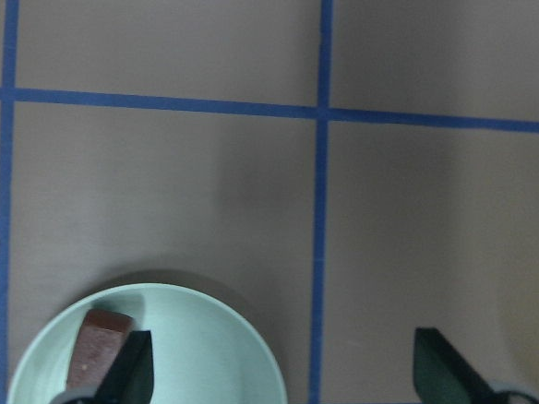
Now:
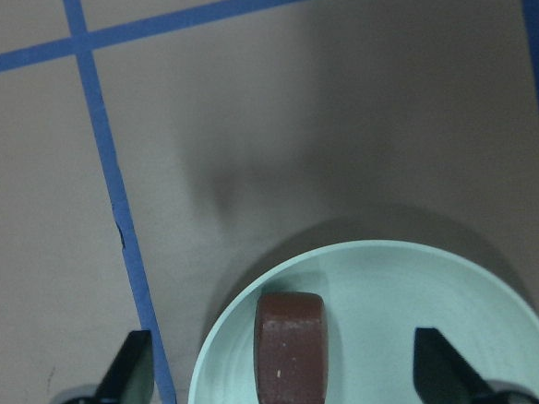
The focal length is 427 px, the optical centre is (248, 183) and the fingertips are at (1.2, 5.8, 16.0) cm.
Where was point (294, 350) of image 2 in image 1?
[99, 352]
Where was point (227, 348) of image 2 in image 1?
[56, 345]
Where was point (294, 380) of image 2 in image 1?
[94, 374]
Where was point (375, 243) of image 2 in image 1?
[183, 289]
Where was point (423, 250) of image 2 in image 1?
[214, 302]
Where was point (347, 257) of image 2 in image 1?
[163, 295]
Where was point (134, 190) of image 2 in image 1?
[17, 210]
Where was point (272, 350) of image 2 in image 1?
[83, 350]
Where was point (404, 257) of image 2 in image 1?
[202, 304]
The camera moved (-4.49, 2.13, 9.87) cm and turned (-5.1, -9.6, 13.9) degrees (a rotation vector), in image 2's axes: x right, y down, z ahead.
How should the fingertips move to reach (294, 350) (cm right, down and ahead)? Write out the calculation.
In image 1: (99, 352)
Lens distortion: small
With the camera's turn undone = (99, 352) rotated by (5.1, 9.6, -13.9) degrees = (215, 325)
Disparity in x = 215 - 294 = -79 px
Pixels from centre = 215 - 248 = -33 px
Depth = (focal length * move right - pixels from centre * move ahead) / disparity = (427 * (-4.49) - (-33) * 9.87) / (-79) = (-1917.23 - (-325.71)) / (-79) = -1591.52 / (-79) = 20.1 cm
Right of the camera = (x - centre x) * depth / focal length = (294 - 248) * 20.1 / 427 = 2.2 cm
Down from the camera = (y - centre y) * depth / focal length = (350 - 183) * 20.1 / 427 = 7.9 cm
From the fingertips = (right, down, depth) - fingertips = (2.2, 7.9, 20.1) - (1.2, 5.8, 16.0) = (1.0, 2.1, 4.1) cm
If I closed now, would that point be between the fingertips? no
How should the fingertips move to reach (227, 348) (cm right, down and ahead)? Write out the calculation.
In image 1: (56, 345)
Lens distortion: small
With the camera's turn undone = (56, 345) rotated by (5.1, 9.6, -13.9) degrees = (176, 326)
Disparity in x = 176 - 227 = -51 px
Pixels from centre = 176 - 248 = -72 px
Depth = (focal length * move right - pixels from centre * move ahead) / disparity = (427 * (-4.49) - (-72) * 9.87) / (-51) = (-1917.23 - (-710.64)) / (-51) = -1206.59 / (-51) = 23.7 cm
Right of the camera = (x - centre x) * depth / focal length = (227 - 248) * 23.7 / 427 = -1.2 cm
Down from the camera = (y - centre y) * depth / focal length = (348 - 183) * 23.7 / 427 = 9.2 cm
From the fingertips = (right, down, depth) - fingertips = (-1.2, 9.2, 23.7) - (1.2, 5.8, 16.0) = (-2.4, 3.4, 7.7) cm
If I closed now, would that point be between the fingertips? no
